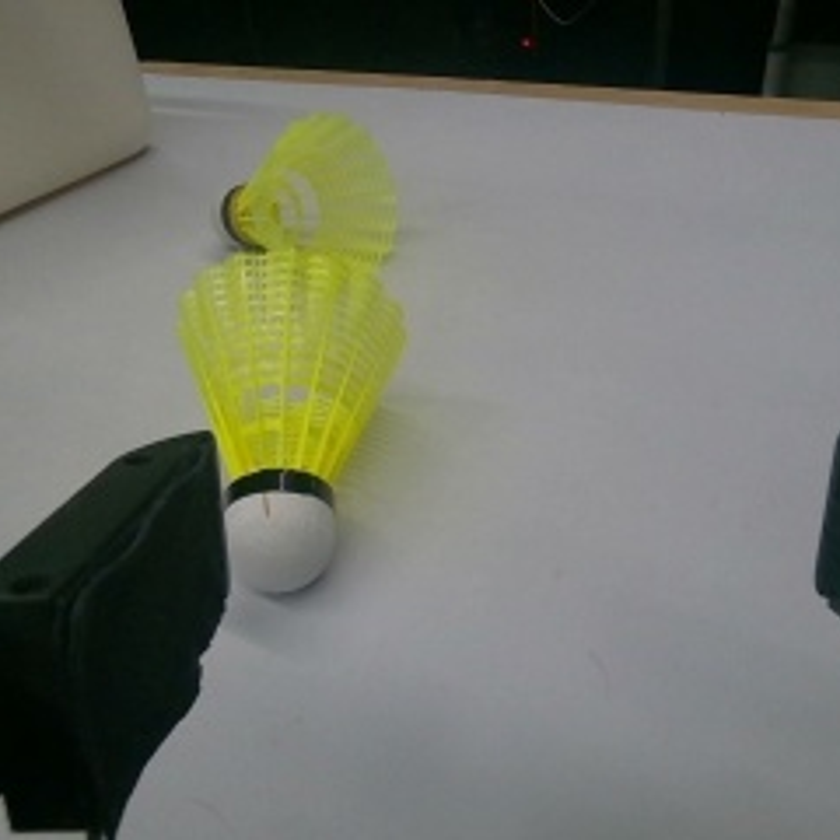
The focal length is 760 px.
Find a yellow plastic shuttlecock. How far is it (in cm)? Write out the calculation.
Position in the image: (292, 316)
Edge pixels: (275, 253), (335, 527)
Size in the image = sqrt((335 - 275)^2 + (527 - 253)^2) = 280 px
Physical size: about 7.2 cm
Distance = focal length * physical size / size in the image = 760 * 7.2 / 280 = 19.5 cm
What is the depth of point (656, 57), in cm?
161.7
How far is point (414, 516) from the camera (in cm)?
20.2
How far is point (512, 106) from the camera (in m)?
0.471
